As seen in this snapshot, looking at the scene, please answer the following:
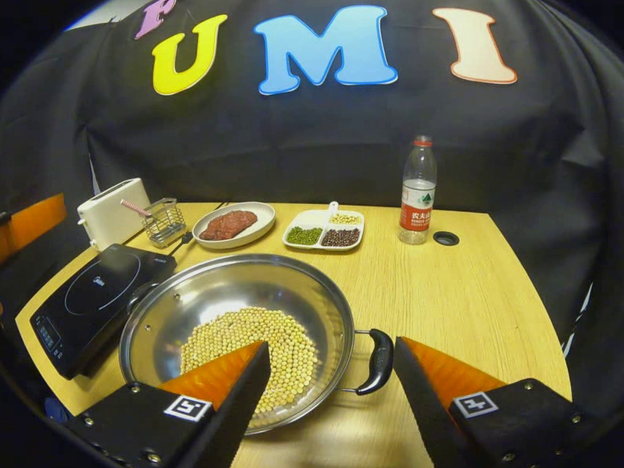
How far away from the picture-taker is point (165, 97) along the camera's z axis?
611 millimetres

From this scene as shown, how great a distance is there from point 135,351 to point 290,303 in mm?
222

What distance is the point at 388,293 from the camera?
0.348 metres

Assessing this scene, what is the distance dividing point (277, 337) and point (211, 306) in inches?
4.56

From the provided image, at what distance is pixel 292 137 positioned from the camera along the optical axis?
59.4cm

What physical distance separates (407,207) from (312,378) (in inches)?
13.80

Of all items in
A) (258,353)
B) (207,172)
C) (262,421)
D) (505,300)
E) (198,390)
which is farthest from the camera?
(207,172)

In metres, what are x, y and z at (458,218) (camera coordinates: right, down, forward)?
(0.341, -0.044, 0.515)

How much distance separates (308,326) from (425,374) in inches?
8.08

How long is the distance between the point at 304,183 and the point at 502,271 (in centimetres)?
52.2

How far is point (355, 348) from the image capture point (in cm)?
26.8

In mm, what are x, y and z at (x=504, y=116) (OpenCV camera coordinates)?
(427, -311, 382)

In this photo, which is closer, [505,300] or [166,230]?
[505,300]

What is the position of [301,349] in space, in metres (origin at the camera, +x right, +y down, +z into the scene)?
(-0.014, 0.149, 0.258)

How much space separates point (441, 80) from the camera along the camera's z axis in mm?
403

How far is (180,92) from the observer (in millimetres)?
593

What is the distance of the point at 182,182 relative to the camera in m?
0.780

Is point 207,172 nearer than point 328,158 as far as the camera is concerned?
No

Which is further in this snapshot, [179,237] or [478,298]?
[179,237]

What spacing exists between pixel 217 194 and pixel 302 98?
1.413 feet

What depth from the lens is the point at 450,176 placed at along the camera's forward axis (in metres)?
0.513

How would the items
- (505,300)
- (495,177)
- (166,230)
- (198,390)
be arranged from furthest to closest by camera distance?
(166,230) → (495,177) → (505,300) → (198,390)

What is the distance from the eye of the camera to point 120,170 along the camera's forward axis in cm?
83.9
